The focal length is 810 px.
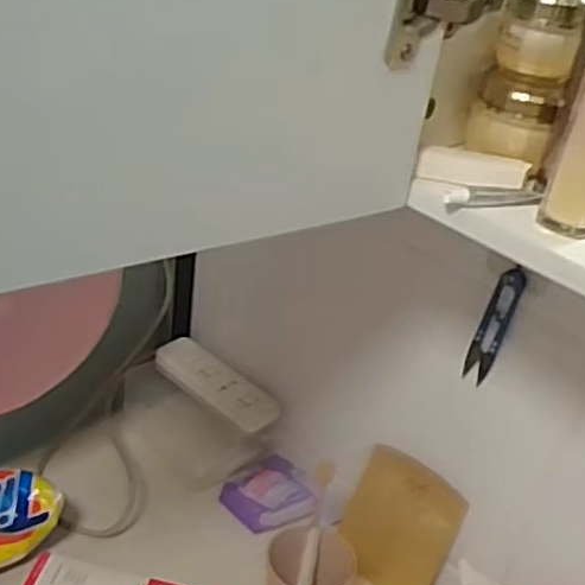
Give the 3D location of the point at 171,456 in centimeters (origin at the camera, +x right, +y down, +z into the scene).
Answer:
(-14.0, 18.9, 91.8)

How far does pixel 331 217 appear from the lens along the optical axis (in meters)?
0.51

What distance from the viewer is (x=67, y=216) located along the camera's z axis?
39.9cm

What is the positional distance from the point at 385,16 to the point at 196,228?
0.506 ft

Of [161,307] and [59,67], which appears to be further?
[161,307]

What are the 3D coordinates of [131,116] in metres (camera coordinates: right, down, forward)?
(-0.080, -0.086, 0.409)

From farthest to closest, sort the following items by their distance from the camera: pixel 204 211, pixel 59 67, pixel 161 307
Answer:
pixel 161 307 → pixel 204 211 → pixel 59 67

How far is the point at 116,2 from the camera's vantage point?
0.38m

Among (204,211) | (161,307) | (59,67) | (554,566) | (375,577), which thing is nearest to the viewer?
(59,67)

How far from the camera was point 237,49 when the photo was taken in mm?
430

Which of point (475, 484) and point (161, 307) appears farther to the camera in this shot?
point (161, 307)

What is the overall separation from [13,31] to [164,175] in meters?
0.11

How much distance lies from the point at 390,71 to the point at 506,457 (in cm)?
39.9

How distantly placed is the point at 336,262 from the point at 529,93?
375mm

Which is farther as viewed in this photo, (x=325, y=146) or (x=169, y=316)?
(x=169, y=316)

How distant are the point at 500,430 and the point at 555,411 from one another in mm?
60

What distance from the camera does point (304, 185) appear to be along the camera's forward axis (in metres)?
0.48

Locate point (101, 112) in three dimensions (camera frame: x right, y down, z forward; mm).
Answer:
(-92, -86, 396)

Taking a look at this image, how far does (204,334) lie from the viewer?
39.32 inches

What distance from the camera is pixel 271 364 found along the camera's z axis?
95.0 centimetres

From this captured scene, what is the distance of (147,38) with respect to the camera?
40.1cm

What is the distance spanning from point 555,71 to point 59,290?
42.8 cm

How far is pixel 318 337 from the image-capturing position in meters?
0.93
